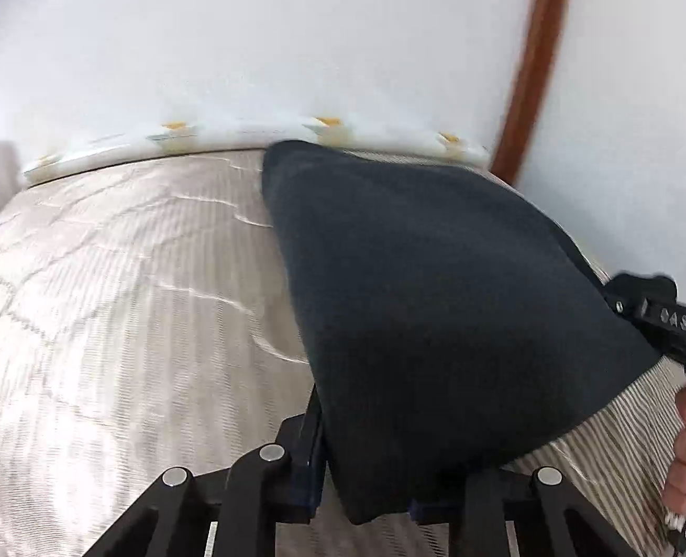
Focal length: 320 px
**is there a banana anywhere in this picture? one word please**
no

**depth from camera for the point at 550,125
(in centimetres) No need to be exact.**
54 cm

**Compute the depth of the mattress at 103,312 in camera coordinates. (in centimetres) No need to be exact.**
18 cm

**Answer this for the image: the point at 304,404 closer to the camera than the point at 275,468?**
no

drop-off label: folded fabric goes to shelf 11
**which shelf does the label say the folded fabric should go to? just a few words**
shelf 11

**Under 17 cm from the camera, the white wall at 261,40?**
no

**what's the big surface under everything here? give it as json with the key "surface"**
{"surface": "mattress"}

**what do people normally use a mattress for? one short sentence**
it's normally used for sleeping or lying on.

